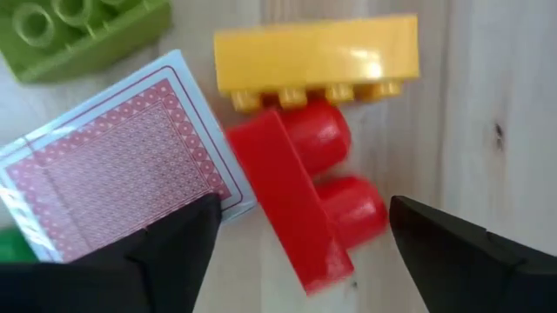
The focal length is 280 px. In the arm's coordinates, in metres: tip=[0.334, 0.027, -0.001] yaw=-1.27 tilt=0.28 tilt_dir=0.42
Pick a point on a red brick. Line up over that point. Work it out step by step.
Red brick: pixel (304, 204)
Spot straight below the gripper: (306, 205)
Offset right in the picture ≈ -0.002 m
Offset up in the picture ≈ 0.005 m
Picture right, in the arm's axes = (cos(yaw), sin(yaw)) = (cos(-1.27), sin(-1.27)) = (0.296, -0.955)
Picture up, in the arm's axes = (-sin(yaw), cos(yaw)) = (0.955, 0.296)
Move = offset right * picture right + offset up * picture up = -0.002 * (0.296, -0.955) + 0.005 * (0.955, 0.296) = (0.004, 0.003) m
Target = tip + move = (0.334, 0.027) + (0.004, 0.003) = (0.338, 0.030) m
Length of the move = sqrt(0.004^2 + 0.003^2) = 0.005 m
Lined up before the move (within 0.02 m)? 0.005 < 0.02, so yes
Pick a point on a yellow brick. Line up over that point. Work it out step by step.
Yellow brick: pixel (317, 53)
Spot straight below the gripper: (306, 205)
Offset right in the picture ≈ 0.002 m
Offset up in the picture ≈ 0.051 m
Picture right, in the arm's axes = (cos(yaw), sin(yaw)) = (cos(-1.27), sin(-1.27)) = (0.296, -0.955)
Picture up, in the arm's axes = (-sin(yaw), cos(yaw)) = (0.955, 0.296)
Move = offset right * picture right + offset up * picture up = 0.002 * (0.296, -0.955) + 0.051 * (0.955, 0.296) = (0.049, 0.013) m
Target = tip + move = (0.334, 0.027) + (0.049, 0.013) = (0.383, 0.040) m
Length of the move = sqrt(0.049^2 + 0.013^2) = 0.051 m
Lined up before the move (within 0.02 m)? 0.051 >= 0.02, so no
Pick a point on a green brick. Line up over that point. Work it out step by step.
Green brick: pixel (78, 31)
Spot straight below the gripper: (306, 205)
Offset right in the picture ≈ -0.081 m
Offset up in the picture ≈ 0.063 m
Picture right, in the arm's axes = (cos(yaw), sin(yaw)) = (cos(-1.27), sin(-1.27)) = (0.296, -0.955)
Picture up, in the arm's axes = (-sin(yaw), cos(yaw)) = (0.955, 0.296)
Move = offset right * picture right + offset up * picture up = -0.081 * (0.296, -0.955) + 0.063 * (0.955, 0.296) = (0.036, 0.096) m
Target = tip + move = (0.334, 0.027) + (0.036, 0.096) = (0.370, 0.123) m
Length of the move = sqrt(0.036^2 + 0.096^2) = 0.103 m
Lined up before the move (within 0.02 m)? 0.103 >= 0.02, so no
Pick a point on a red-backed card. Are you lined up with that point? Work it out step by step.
Red-backed card: pixel (114, 174)
Spot straight below the gripper: (306, 205)
Offset right in the picture ≈ -0.070 m
Offset up in the picture ≈ 0.012 m
Picture right, in the arm's axes = (cos(yaw), sin(yaw)) = (cos(-1.27), sin(-1.27)) = (0.296, -0.955)
Picture up, in the arm's axes = (-sin(yaw), cos(yaw)) = (0.955, 0.296)
Move = offset right * picture right + offset up * picture up = -0.070 * (0.296, -0.955) + 0.012 * (0.955, 0.296) = (-0.009, 0.070) m
Target = tip + move = (0.334, 0.027) + (-0.009, 0.070) = (0.325, 0.097) m
Length of the move = sqrt((-0.009)^2 + 0.070^2) = 0.071 m
Lined up (within 0.02 m)? 0.071 >= 0.02, so no
